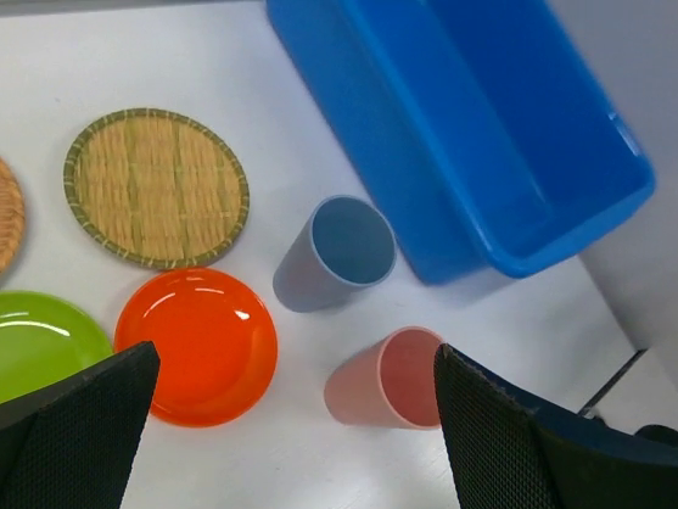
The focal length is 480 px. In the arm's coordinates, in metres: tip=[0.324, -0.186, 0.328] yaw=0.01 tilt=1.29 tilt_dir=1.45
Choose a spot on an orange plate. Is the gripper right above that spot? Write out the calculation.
Orange plate: pixel (196, 347)
Where the gripper would land: (159, 437)
Error right in the image ≈ 0.024 m
Error up in the image ≈ 0.082 m
Image right, in the arm's axes = (cos(yaw), sin(yaw)) = (cos(0.01), sin(0.01)) = (1.000, 0.010)
Image up, in the arm's axes = (-sin(yaw), cos(yaw)) = (-0.010, 1.000)
Move = error right · image right + error up · image up = 0.024 · (1.000, 0.010) + 0.082 · (-0.010, 1.000) = (0.023, 0.082) m
Target = tip + move = (0.324, -0.186) + (0.023, 0.082) = (0.347, -0.104) m
Length of the move = √(0.023² + 0.082²) = 0.085 m
Lined up (within 0.02 m)? 0.085 ≥ 0.02, so no
